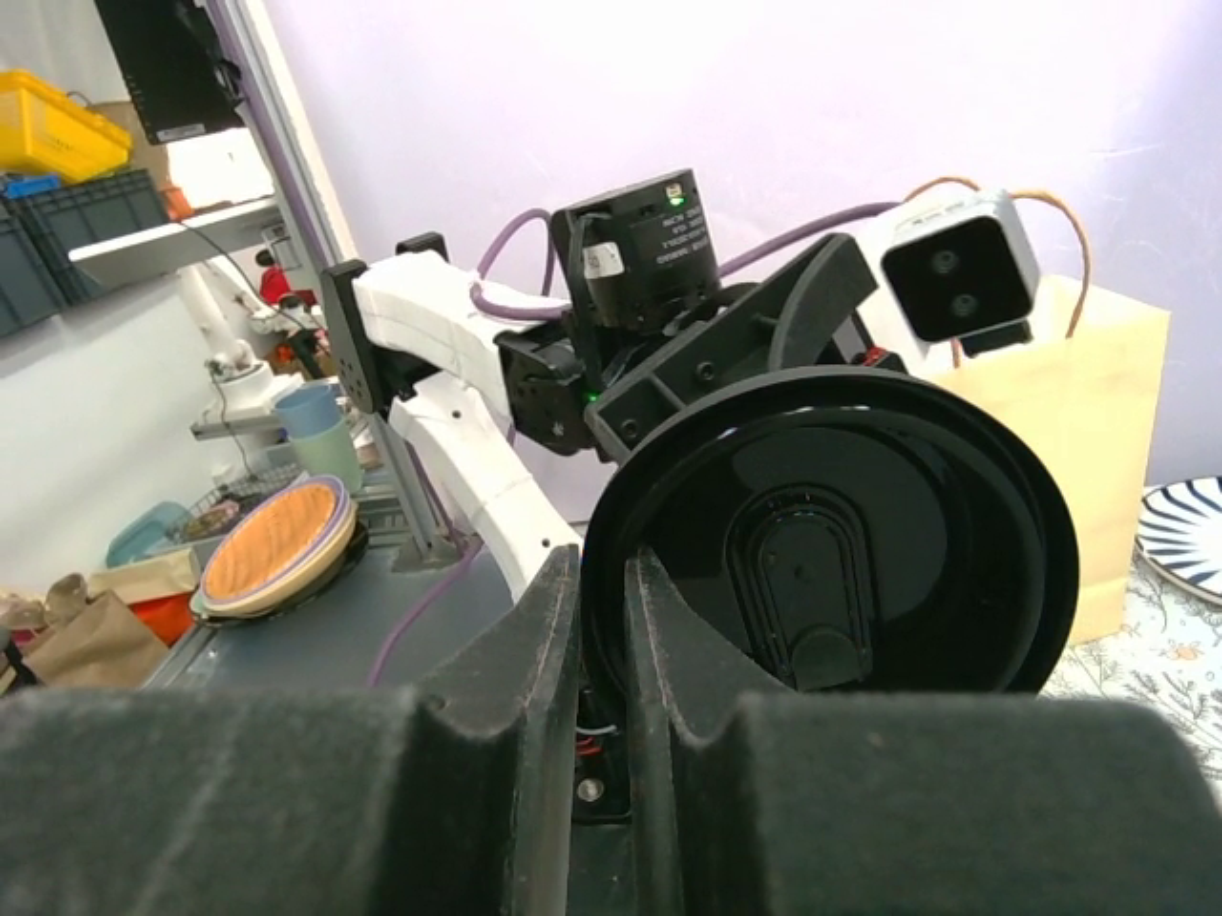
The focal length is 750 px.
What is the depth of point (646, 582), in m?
0.120
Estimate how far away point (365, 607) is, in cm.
85.7
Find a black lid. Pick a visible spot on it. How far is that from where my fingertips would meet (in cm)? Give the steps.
Where the fingertips would meet: pixel (604, 563), depth ≈ 14.9 cm
Black lid: pixel (850, 520), depth ≈ 14.4 cm
Ahead = object depth − fingertip depth = 14.4 − 14.9 = -0.5 cm
Right of the fingertips ≈ 4.7 cm
Down from the fingertips ≈ -0.9 cm
Straight-line distance = √(ahead² + right² + down²) = √((-0.5)² + 4.7² + (-0.9)²) = 4.8 cm
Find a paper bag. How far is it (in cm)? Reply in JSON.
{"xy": [1079, 395], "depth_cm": 49.8}
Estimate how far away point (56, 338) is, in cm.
237.1
